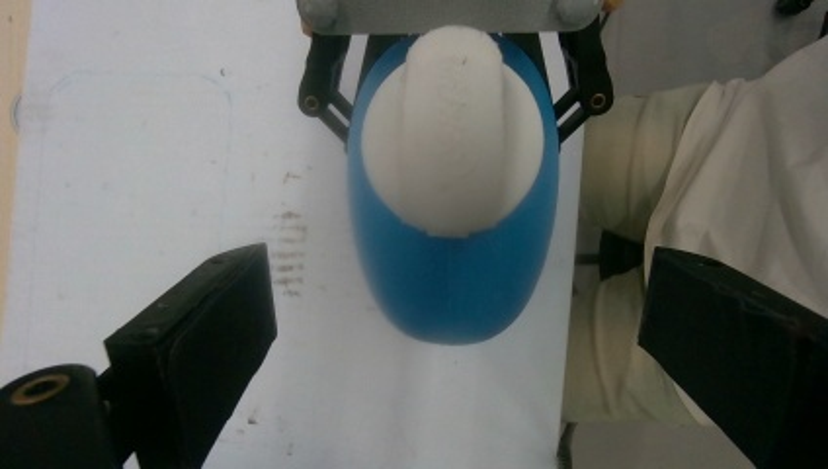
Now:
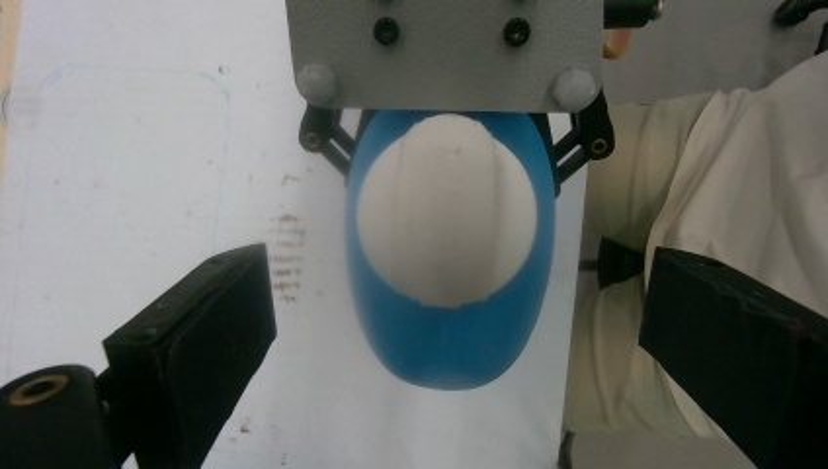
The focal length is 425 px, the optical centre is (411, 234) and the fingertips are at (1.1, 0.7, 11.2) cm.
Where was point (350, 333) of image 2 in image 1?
[352, 326]
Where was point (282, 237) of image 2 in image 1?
[284, 233]
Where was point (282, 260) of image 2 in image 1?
[285, 256]
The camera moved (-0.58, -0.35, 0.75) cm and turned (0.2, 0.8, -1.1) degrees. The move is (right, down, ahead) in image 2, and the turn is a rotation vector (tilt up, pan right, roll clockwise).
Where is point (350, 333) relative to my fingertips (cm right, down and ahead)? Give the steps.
Same point in image 1: (352, 326)
Lens distortion: small
Without the rotation = (352, 326) rotated by (-0.2, -0.8, 1.1) degrees = (344, 327)
Disparity in x = 344 − 350 = -6 px, too small to triangulate
Depth ≈ 34.6 cm
Right of the camera = (x − centre x) × depth ÷ focal length = (350 − 411) × 34.6 ÷ 425 = -5.0 cm
Down from the camera = (y − centre y) × depth ÷ focal length = (333 − 234) × 34.6 ÷ 425 = 8.1 cm
Offset = (right, down, depth) − fingertips = (-5.0, 8.1, 34.6) − (1.1, 0.7, 11.2) = (-6.1, 7.4, 23.4) cm
Between the fingers? no
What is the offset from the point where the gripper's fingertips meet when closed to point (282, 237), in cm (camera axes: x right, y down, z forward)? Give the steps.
Same point in image 1: (284, 233)
Lens distortion: small
Without the rotation = (284, 233) rotated by (-0.2, -0.8, 1.1) degrees = (278, 232)
Disparity in y = 232 − 237 = -5 px, too small to triangulate
Depth ≈ 34.8 cm
Right of the camera = (x − centre x) × depth ÷ focal length = (282 − 411) × 34.8 ÷ 425 = -10.6 cm
Down from the camera = (y − centre y) × depth ÷ focal length = (237 − 234) × 34.8 ÷ 425 = 0.2 cm
Offset = (right, down, depth) − fingertips = (-10.6, 0.2, 34.8) − (1.1, 0.7, 11.2) = (-11.7, -0.5, 23.6) cm
Between the fingers? no
